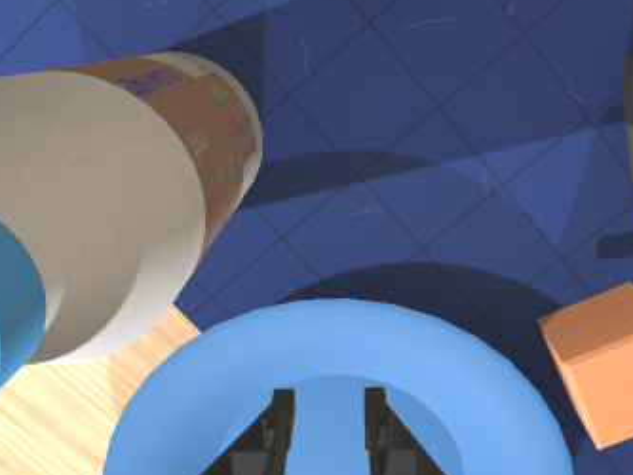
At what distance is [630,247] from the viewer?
226mm

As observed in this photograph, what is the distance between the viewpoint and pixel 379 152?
22.1cm

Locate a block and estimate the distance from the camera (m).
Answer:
[620,365], 0.202 m

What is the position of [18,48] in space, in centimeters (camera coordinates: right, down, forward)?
(-9.3, -5.9, 21.8)

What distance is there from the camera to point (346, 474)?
0.836ft

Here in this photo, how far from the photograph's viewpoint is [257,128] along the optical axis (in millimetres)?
214

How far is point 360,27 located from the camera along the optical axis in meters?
0.210

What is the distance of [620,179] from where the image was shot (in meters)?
0.219

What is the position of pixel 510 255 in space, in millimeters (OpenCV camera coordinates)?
(66, 6, 229)

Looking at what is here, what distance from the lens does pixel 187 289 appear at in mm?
240

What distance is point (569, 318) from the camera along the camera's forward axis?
0.225m

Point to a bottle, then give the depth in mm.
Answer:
(40, 227), 101 mm

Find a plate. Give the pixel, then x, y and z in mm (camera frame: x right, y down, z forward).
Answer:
[327, 455], at (4, 81, 253)
